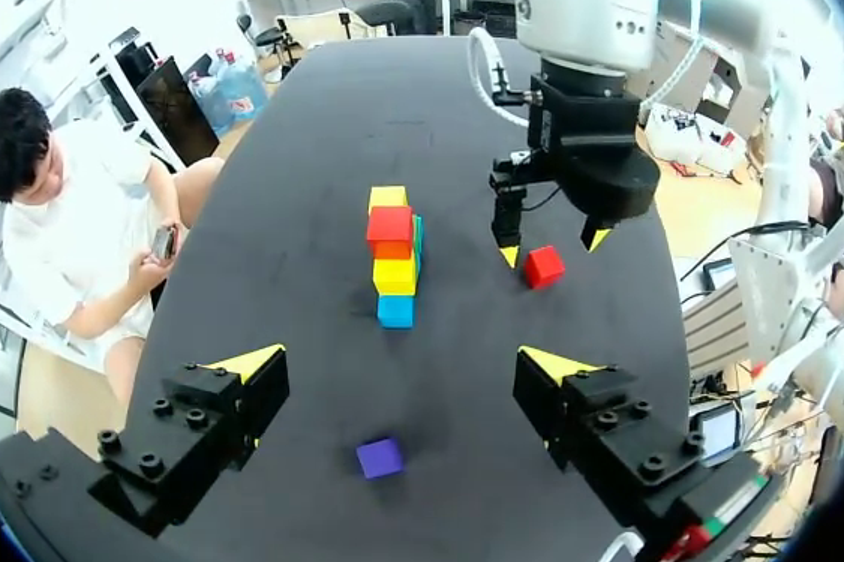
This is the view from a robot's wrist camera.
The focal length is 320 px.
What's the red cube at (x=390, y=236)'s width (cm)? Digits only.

3.2

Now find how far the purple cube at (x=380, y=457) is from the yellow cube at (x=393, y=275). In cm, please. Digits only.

15.5

